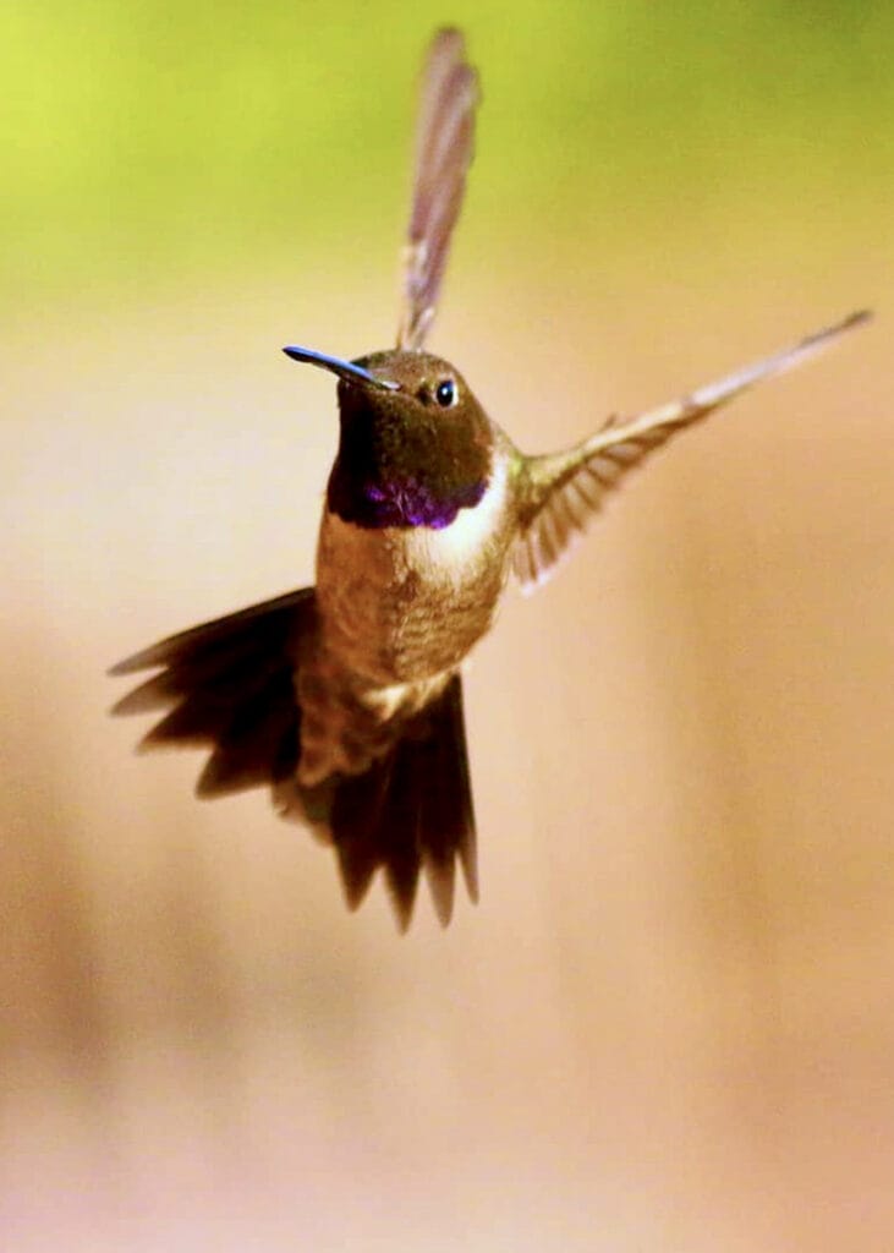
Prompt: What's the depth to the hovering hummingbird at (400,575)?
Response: about 19.9 cm

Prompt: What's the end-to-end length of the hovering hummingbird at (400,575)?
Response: about 8.6 cm

